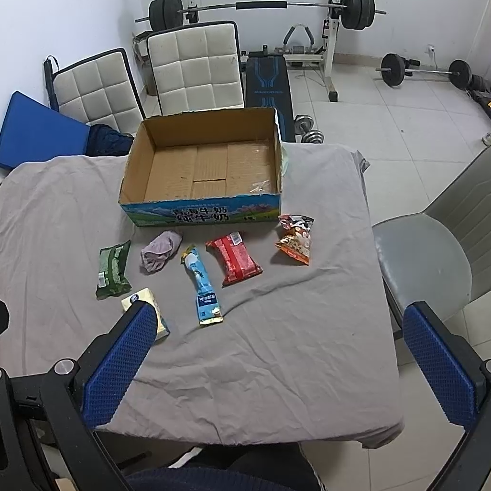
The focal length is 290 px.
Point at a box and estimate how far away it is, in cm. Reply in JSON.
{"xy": [205, 169], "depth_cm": 68.6}
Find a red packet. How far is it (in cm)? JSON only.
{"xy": [234, 259], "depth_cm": 56.5}
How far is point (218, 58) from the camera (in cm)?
109.3
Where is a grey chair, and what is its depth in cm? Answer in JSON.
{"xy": [468, 228], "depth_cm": 86.8}
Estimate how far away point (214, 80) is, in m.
1.173
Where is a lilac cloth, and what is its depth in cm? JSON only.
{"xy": [160, 250], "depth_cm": 55.6}
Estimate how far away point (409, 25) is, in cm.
191.4
